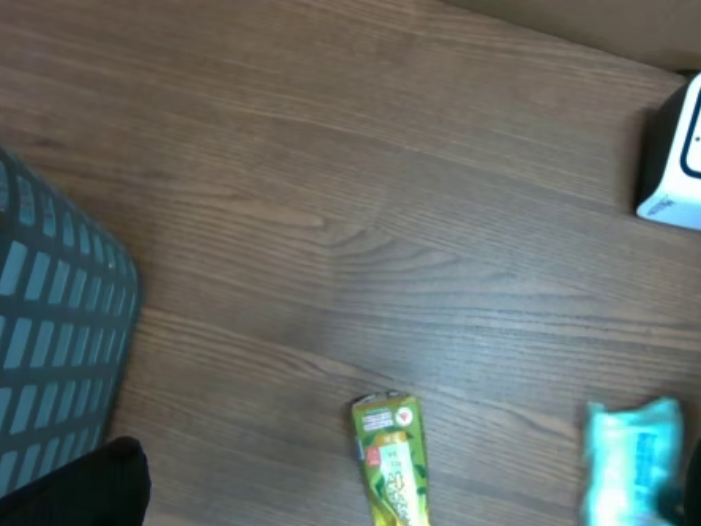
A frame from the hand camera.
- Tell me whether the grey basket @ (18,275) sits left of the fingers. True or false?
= true
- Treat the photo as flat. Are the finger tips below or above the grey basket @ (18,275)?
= below
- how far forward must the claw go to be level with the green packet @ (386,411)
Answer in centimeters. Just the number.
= 25.9
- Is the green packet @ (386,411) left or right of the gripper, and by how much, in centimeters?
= left: 1.9
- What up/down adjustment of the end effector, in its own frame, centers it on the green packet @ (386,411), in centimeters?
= down: 20.2
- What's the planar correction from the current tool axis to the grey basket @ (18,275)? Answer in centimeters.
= left: 19.1; down: 3.3
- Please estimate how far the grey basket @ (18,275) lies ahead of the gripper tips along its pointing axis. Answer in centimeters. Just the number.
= 15.4
